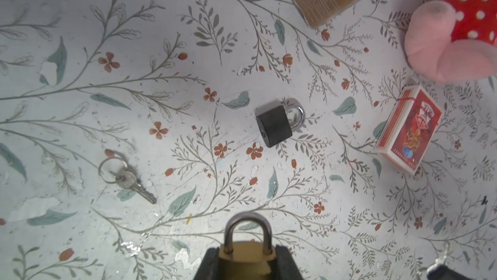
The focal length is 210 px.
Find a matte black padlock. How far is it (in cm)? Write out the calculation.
Position in the image: (275, 127)
Opposite edges: (275, 107), (289, 137)
Apparent span = sqrt((289 - 275)^2 + (137 - 107)^2) = 33 px
Physical span ≈ 3.2 cm
Depth = focal length * physical span / apparent span = 210 * 3.2 / 33 = 20.4 cm
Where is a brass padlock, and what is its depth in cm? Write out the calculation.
Position in the image: (244, 256)
Opposite edges: (219, 259), (274, 259)
Apparent span = 274 - 219 = 55 px
Physical span ≈ 2.1 cm
Depth = focal length * physical span / apparent span = 210 * 2.1 / 55 = 8.0 cm
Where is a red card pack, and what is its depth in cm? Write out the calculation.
Position in the image: (414, 118)
Opposite edges: (392, 164), (427, 93)
Apparent span = sqrt((427 - 392)^2 + (164 - 93)^2) = 79 px
Physical span ≈ 9.3 cm
Depth = focal length * physical span / apparent span = 210 * 9.3 / 79 = 24.7 cm
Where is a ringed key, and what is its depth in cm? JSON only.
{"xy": [126, 179], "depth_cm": 17.3}
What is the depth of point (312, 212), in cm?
24.1
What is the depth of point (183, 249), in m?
0.20
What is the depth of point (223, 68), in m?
0.19
